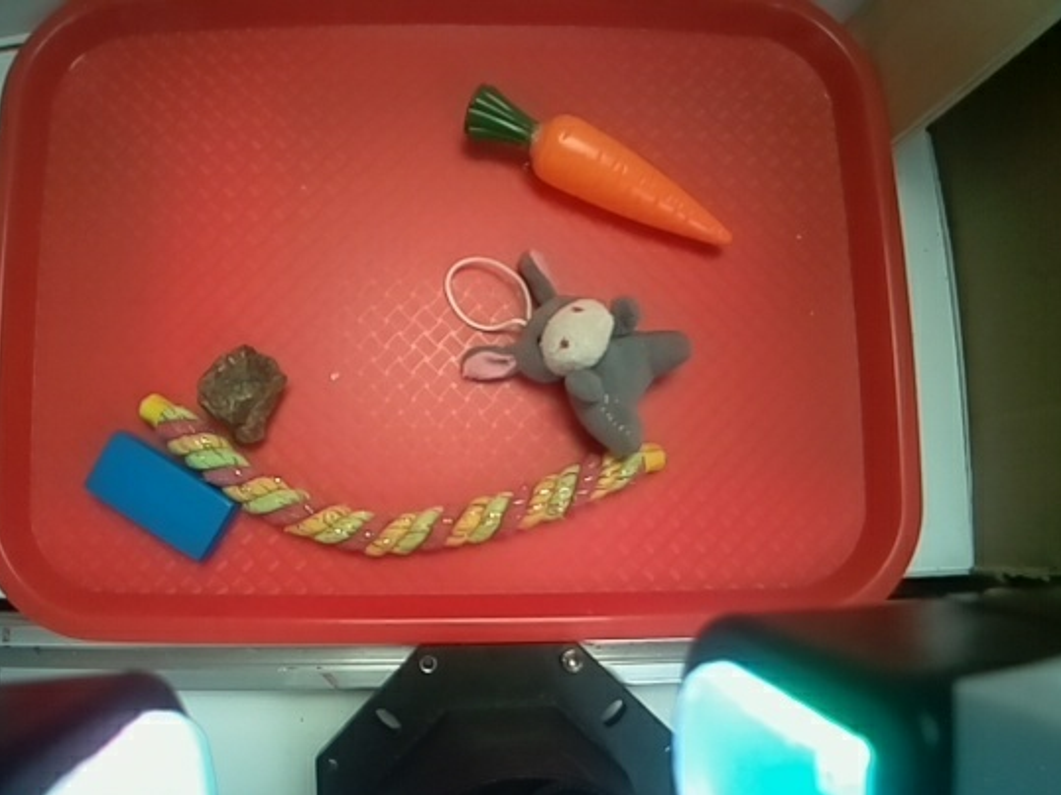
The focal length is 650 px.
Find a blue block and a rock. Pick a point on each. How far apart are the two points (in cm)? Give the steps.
Blue block: pixel (160, 496), depth ~ 26.9 cm
Rock: pixel (245, 390), depth ~ 25.9 cm
Difference in the image plane ~ 5.8 cm
Depth difference = 26.9 - 25.9 = 1.0 cm
Total distance = sqrt(difference in the image plane**2 + depth difference**2) = sqrt(5.8**2 + 1.0**2) = 5.9 cm
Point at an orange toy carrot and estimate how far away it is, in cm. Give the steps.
Location: (609, 172)
Opposite edges: (468, 104), (729, 235)
Size in pixels = sqrt((729 - 468)**2 + (235 - 104)**2) = 292 px
Actual size ~ 12.7 cm
Distance from the camera = focal length * actual size / size in pixels = 650 * 12.7 / 292 = 28.3 cm
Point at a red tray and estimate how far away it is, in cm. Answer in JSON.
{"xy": [245, 176], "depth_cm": 29.1}
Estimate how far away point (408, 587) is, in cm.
28.0
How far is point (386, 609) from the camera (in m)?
0.272
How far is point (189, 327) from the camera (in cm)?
28.6
